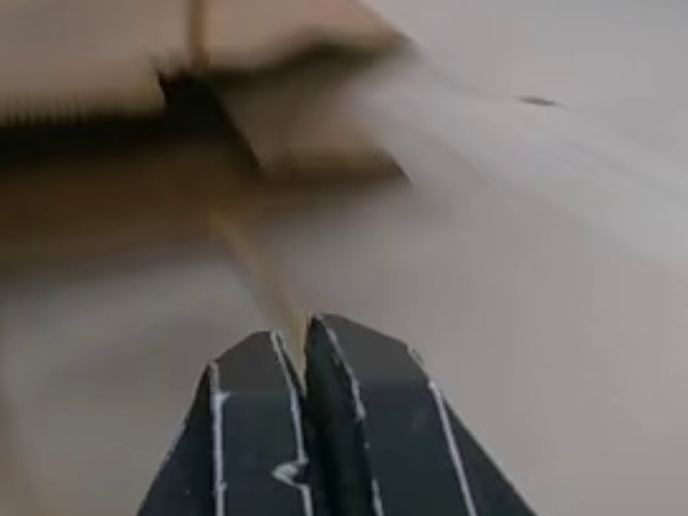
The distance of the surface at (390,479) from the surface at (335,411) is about 0.9 centimetres.
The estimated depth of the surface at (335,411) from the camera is 7.7 centimetres.
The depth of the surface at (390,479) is 6.9 centimetres.
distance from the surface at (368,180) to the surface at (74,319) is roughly 10.0 centimetres
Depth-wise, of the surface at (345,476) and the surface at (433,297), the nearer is the surface at (345,476).
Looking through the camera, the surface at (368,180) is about 29.1 centimetres away.
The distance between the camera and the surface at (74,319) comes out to 23.1 centimetres.
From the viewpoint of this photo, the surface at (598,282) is 26.8 centimetres away.
